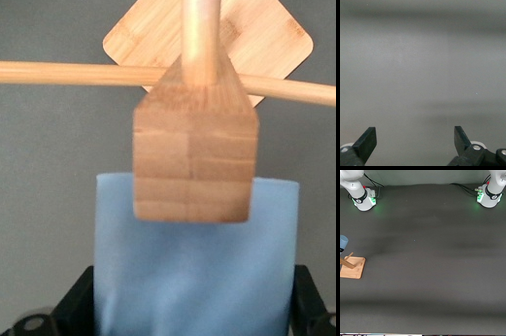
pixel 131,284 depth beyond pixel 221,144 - 1.9 inches
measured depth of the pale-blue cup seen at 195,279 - 4.6 inches
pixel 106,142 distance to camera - 17.7 inches
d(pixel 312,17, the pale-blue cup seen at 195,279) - 13.9 inches
